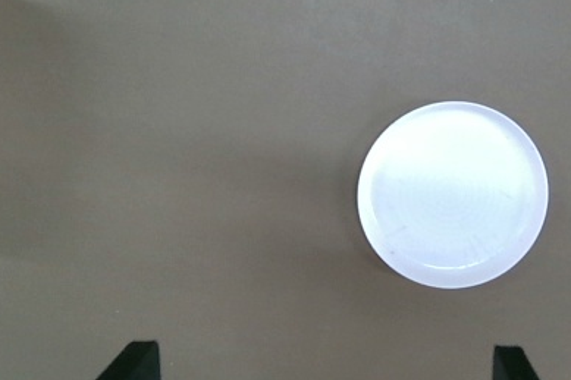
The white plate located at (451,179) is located 0.407 metres from the end effector's fingertips.
